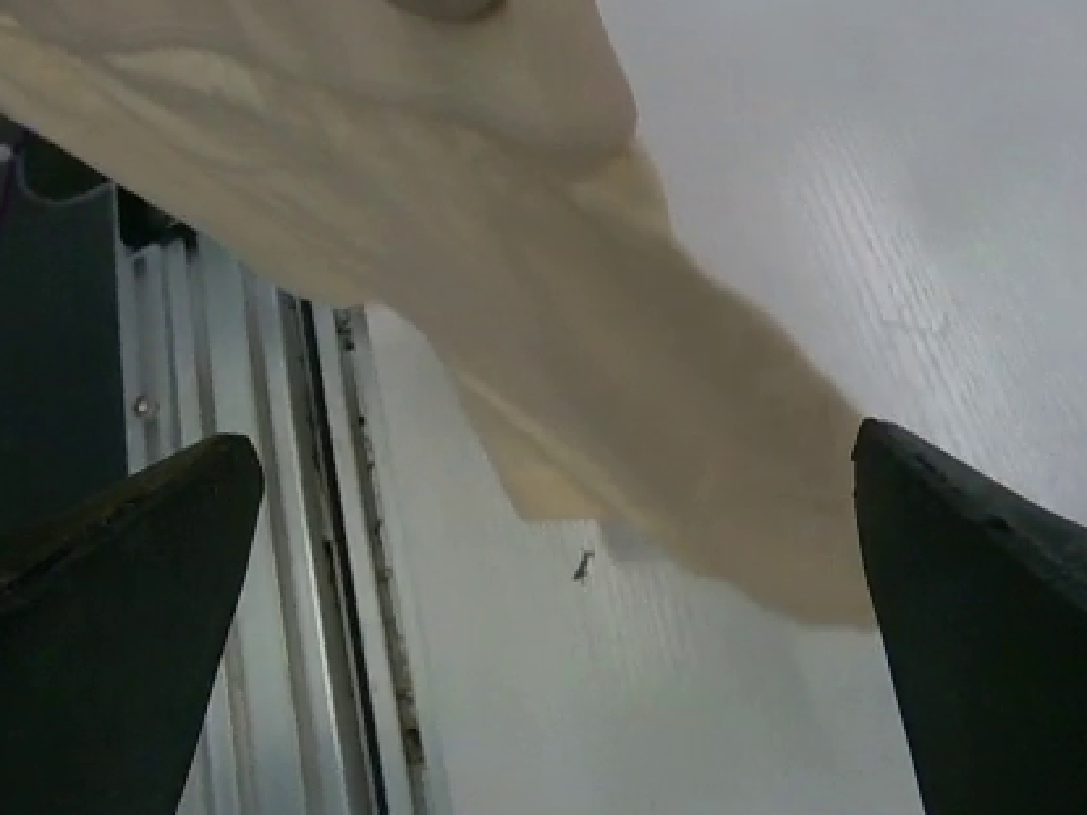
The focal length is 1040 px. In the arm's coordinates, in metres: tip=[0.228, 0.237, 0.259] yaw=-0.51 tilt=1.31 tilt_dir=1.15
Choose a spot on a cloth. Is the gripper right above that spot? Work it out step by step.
Cloth: at (184, 27)
Spot straight below the gripper: (794, 643)
Offset right in the picture ≈ -0.084 m
Offset up in the picture ≈ 0.101 m
Picture right, in the arm's axes = (cos(yaw), sin(yaw)) = (cos(-0.51), sin(-0.51)) = (0.873, -0.488)
Picture up, in the arm's axes = (-sin(yaw), cos(yaw)) = (0.488, 0.873)
Move = offset right × picture right + offset up × picture up = -0.084 × (0.873, -0.488) + 0.101 × (0.488, 0.873) = (-0.024, 0.129) m
Goal = tip + move = (0.228, 0.237) + (-0.024, 0.129) = (0.204, 0.366) m
Length of the move = √((-0.024)² + 0.129²) = 0.131 m
Lined up (within 0.02 m)? 0.131 ≥ 0.02, so no
